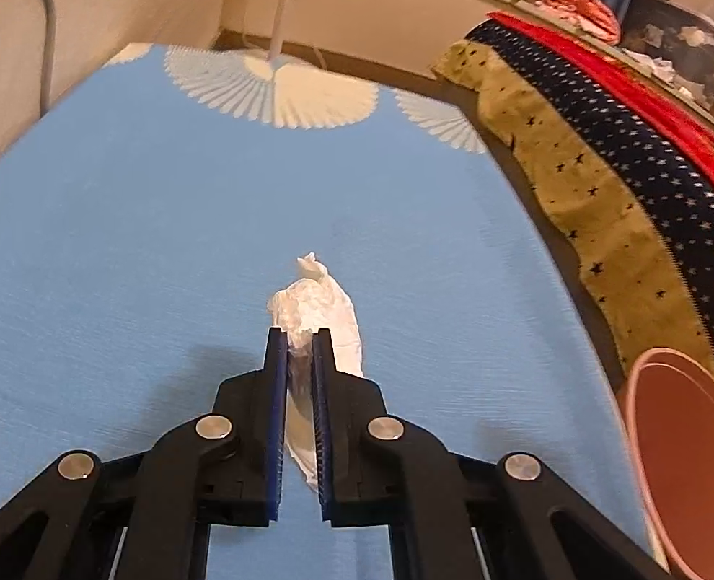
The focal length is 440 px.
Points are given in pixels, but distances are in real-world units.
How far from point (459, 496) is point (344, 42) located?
1641 millimetres

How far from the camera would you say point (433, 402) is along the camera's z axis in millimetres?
244

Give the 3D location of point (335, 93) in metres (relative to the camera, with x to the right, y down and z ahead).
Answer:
(-0.022, -0.234, 0.495)

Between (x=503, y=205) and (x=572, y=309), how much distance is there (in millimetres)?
135

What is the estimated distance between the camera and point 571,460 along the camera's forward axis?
239mm

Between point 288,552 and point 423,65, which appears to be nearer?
point 288,552

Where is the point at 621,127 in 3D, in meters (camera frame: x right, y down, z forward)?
(0.413, -0.228, 0.559)

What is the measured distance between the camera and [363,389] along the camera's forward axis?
93mm

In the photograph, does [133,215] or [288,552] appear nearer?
[288,552]

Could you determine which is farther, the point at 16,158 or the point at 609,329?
the point at 609,329

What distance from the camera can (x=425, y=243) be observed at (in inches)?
13.60

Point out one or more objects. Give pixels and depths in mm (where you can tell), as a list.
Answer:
- crumpled white tissue [327, 312]: 144 mm
- bin [691, 482]
- blue table cover [85, 265]: 225 mm

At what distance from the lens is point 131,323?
0.21m

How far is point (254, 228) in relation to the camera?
29.7 cm

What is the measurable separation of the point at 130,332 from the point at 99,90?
0.954 ft

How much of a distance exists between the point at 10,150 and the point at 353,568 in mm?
353

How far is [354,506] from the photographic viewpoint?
6.7cm

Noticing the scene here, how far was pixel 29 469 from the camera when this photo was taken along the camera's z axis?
0.468 ft
